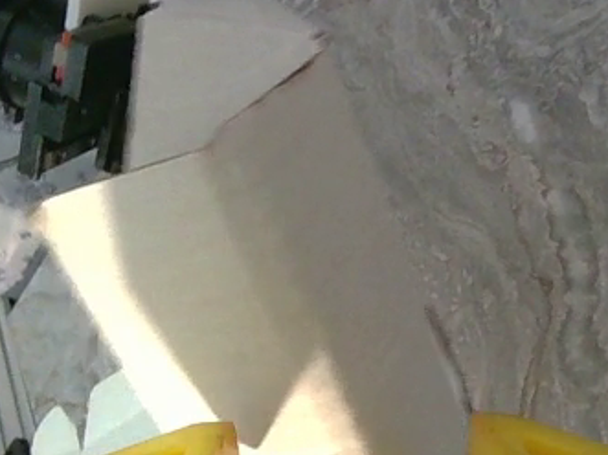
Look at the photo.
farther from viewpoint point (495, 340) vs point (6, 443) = point (6, 443)
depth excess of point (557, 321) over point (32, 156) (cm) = 5.6
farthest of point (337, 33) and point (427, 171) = point (337, 33)
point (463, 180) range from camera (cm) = 41.5
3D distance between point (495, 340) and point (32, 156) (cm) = 23.6
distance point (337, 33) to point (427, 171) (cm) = 17.1
